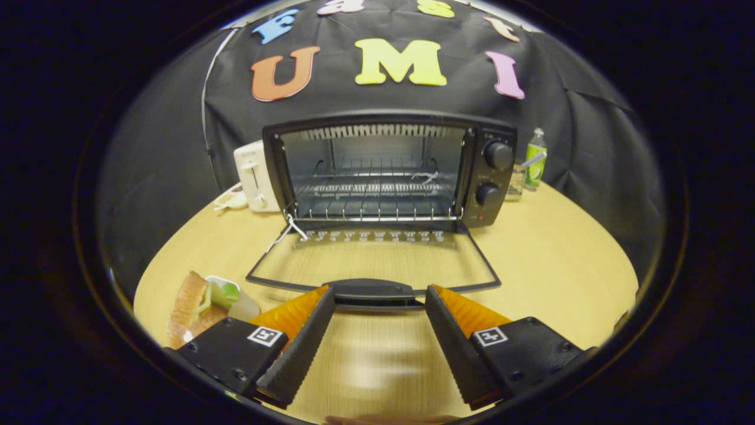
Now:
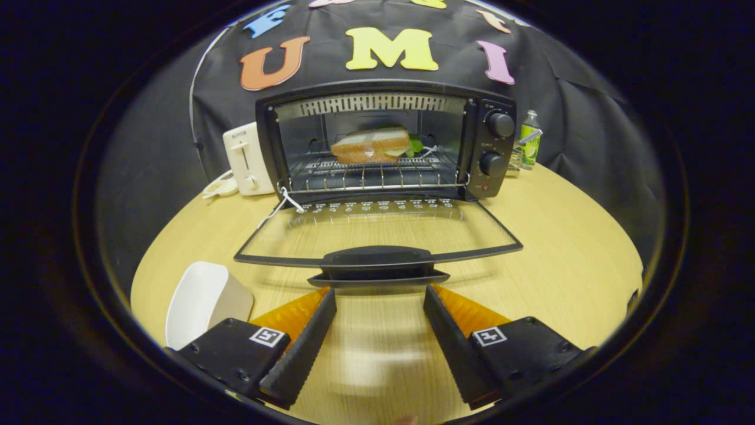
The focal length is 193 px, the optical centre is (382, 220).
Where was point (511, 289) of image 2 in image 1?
hidden
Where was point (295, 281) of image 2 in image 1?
hidden
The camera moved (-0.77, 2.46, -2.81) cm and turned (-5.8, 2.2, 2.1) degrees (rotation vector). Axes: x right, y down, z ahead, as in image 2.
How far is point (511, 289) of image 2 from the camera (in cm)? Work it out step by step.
In image 1: hidden, so can't triangulate
Estimated depth ≈ 15.5 cm
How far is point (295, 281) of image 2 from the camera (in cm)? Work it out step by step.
In image 1: hidden, so can't triangulate
Estimated depth ≈ 17.7 cm
